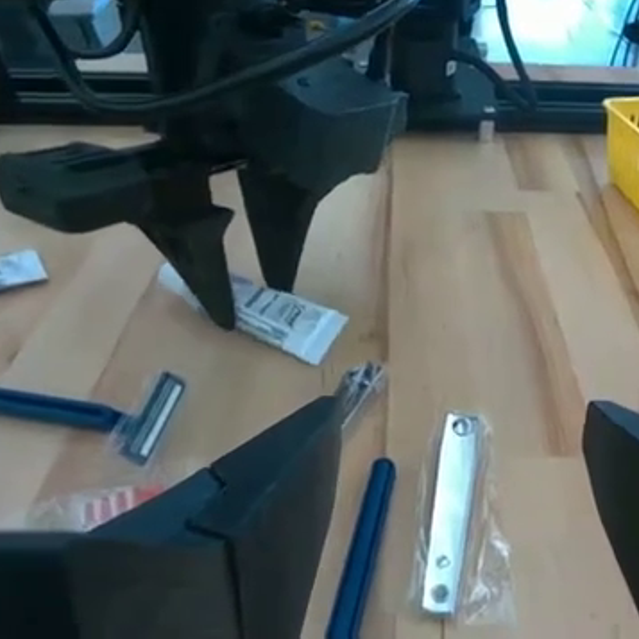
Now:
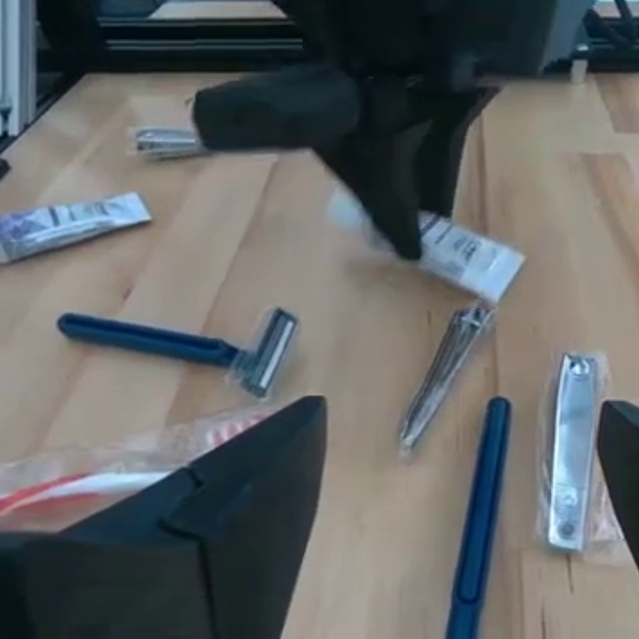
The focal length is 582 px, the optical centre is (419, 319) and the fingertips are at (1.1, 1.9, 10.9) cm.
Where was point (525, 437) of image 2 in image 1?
[405, 499]
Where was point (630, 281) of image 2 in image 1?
[521, 338]
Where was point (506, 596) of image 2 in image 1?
out of view
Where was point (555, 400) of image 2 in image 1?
[437, 460]
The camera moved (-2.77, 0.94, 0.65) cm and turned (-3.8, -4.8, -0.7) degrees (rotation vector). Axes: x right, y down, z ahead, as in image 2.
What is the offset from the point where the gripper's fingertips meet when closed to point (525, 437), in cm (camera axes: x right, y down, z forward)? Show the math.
Same point in image 1: (405, 499)
Lens distortion: small
Corrected for the turn = (405, 499) rotated by (3.8, 4.8, 0.7) degrees = (452, 458)
Disparity in x = 452 − 525 = -73 px
Pixels from centre = 452 − 419 = 33 px
Depth = (focal length × move right − pixels from centre × move ahead) / disparity = (582 × (-2.77) − 33 × 0.65) / (-73) = (-1612.14 − 21.45) / (-73) = -1633.59 / (-73) = 22.4 cm
Right of the camera = (x − centre x) × depth / focal length = (525 − 419) × 22.4 / 582 = 4.1 cm
Down from the camera = (y − centre y) × depth / focal length = (437 − 319) × 22.4 / 582 = 4.5 cm
From the fingertips = (right, down, depth) − fingertips = (4.1, 4.5, 22.4) − (1.1, 1.9, 10.9) = (3.0, 2.6, 11.5) cm
Would the fingertips close on that exact spot? no
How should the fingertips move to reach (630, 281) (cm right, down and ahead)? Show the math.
Same point in image 1: (521, 338)
Lens distortion: small
Corrected for the turn = (521, 338) rotated by (3.8, 4.8, 0.7) degrees = (572, 301)
Disparity in x = 572 − 630 = -58 px
Pixels from centre = 572 − 419 = 153 px
Depth = (focal length × move right − pixels from centre × move ahead) / disparity = (582 × (-2.77) − 153 × 0.65) / (-58) = (-1612.14 − 99.45) / (-58) = -1711.59 / (-58) = 29.5 cm
Right of the camera = (x − centre x) × depth / focal length = (630 − 419) × 29.5 / 582 = 10.7 cm
Down from the camera = (y − centre y) × depth / focal length = (281 − 319) × 29.5 / 582 = -1.9 cm
From the fingertips = (right, down, depth) − fingertips = (10.7, -1.9, 29.5) − (1.1, 1.9, 10.9) = (9.6, -3.8, 18.6) cm
Would the fingertips close on that exact spot? no
